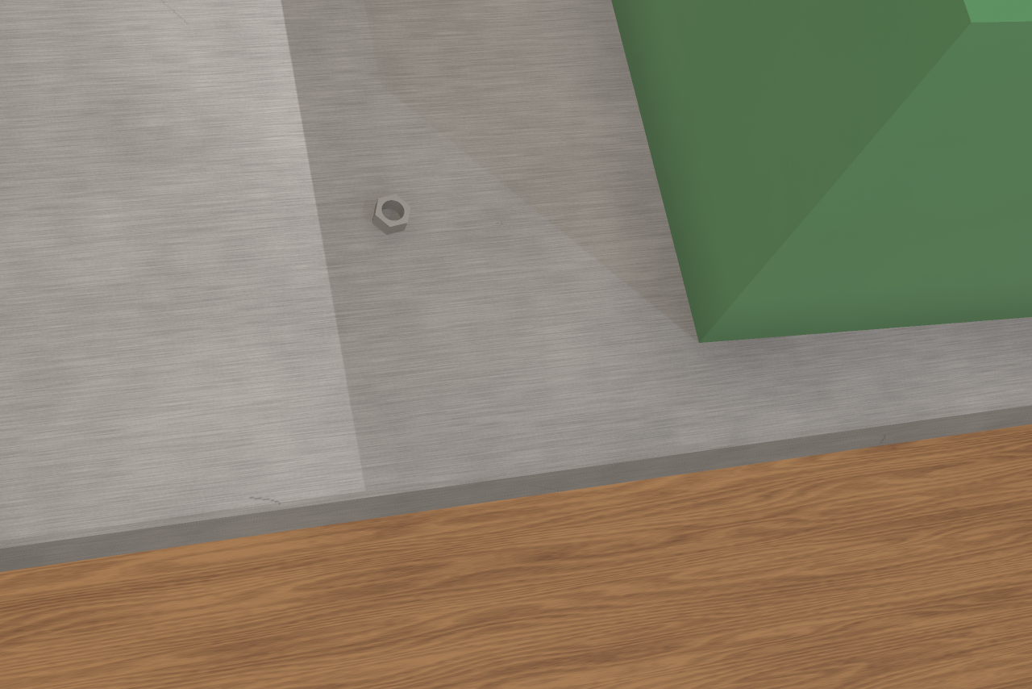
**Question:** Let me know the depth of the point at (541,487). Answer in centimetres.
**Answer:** Close to 67.2 centimeters.

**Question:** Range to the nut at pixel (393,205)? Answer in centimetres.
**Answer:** About 68.0 centimeters.

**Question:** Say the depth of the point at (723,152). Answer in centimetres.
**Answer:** Approximately 66.1 centimeters.

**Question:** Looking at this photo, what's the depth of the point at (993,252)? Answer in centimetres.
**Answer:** Maybe 66.8 centimeters.

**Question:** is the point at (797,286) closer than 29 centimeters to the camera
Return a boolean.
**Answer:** false

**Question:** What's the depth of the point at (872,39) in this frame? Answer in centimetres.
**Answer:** Roughly 55.4 centimeters.

